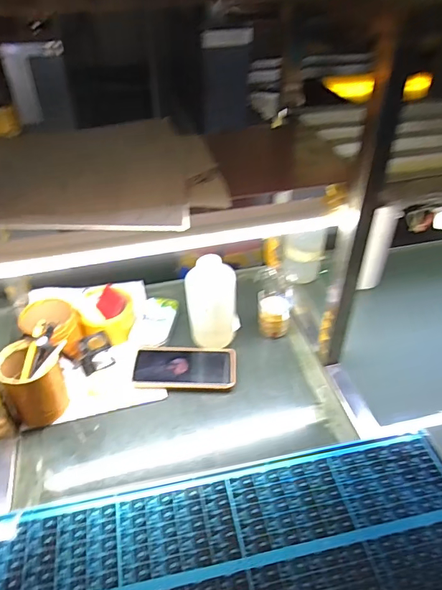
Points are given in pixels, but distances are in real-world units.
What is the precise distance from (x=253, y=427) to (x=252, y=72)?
150.1 cm

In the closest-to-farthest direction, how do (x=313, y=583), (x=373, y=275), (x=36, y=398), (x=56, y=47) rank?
(x=313, y=583)
(x=36, y=398)
(x=373, y=275)
(x=56, y=47)

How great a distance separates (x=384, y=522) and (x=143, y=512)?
29.8cm

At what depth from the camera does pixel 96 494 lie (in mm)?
565

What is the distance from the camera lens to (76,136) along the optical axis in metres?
0.657

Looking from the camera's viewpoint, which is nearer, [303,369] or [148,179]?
[148,179]

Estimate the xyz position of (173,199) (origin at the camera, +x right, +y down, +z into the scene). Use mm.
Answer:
(-55, -110, 503)

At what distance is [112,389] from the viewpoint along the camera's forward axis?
68.9cm

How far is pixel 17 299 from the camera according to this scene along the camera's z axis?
2.739 ft

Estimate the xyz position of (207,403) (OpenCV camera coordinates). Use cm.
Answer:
(-2.0, 16.5, 66.9)

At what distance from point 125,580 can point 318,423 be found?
33.2cm

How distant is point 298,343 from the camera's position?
0.773 metres

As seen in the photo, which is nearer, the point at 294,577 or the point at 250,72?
the point at 294,577

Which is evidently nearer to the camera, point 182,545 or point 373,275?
point 182,545

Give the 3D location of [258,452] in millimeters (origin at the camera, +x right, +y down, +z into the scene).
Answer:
(53, 220, 611)

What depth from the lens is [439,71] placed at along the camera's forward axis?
5.816 feet

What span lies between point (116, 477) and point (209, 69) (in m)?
1.435

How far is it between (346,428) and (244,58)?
143.7cm

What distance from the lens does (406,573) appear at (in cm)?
49.2

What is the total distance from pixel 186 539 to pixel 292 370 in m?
0.311

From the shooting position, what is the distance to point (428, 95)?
183.5cm

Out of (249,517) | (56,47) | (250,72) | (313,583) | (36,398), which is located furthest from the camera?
(250,72)

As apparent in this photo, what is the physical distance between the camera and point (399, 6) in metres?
0.416
